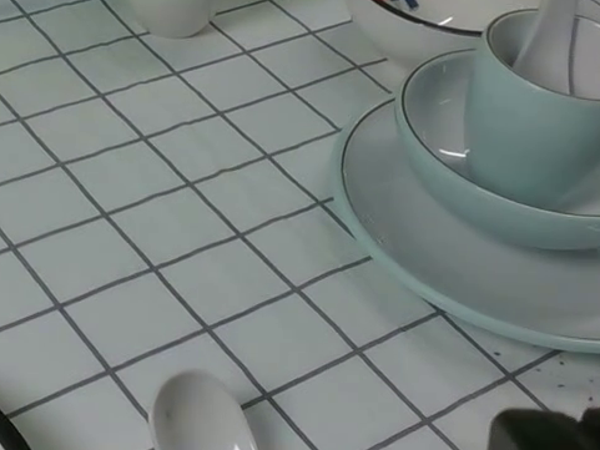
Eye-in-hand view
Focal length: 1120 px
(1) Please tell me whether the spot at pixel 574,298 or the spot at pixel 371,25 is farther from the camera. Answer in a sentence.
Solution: In this photo, of the spot at pixel 574,298 and the spot at pixel 371,25, the more distant one is the spot at pixel 371,25.
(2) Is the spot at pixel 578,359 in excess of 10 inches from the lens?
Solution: yep
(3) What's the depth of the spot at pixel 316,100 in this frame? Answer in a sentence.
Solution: The distance from the camera to the spot at pixel 316,100 is 23.6 inches.
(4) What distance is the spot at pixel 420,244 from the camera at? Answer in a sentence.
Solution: The camera is separated from the spot at pixel 420,244 by 20.7 inches.
